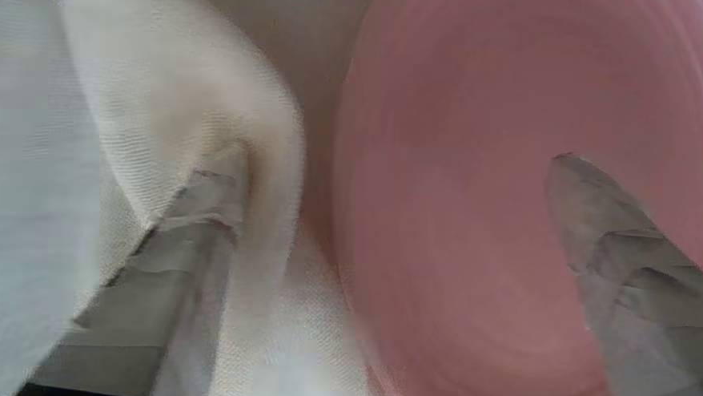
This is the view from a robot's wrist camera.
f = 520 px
In this picture, how far from the camera is the pink plate at (495, 182)?
Looks like 166 millimetres.
How far into the scene is the spot at pixel (348, 299), counting from the camera?
That's 153 millimetres.
Guess how far the spot at pixel (347, 43) is from the lens.
It's about 140 millimetres away.
Along the viewing direction, how far away is the spot at pixel (512, 240)?
The camera is 171 millimetres from the spot at pixel (512, 240).
which one closer to camera, the spot at pixel (12, 269) or the spot at pixel (456, 216)?
The spot at pixel (12, 269) is in front.
If you measured from the camera, would the spot at pixel (249, 77) or the spot at pixel (506, 333) be closer?
The spot at pixel (249, 77) is closer to the camera.
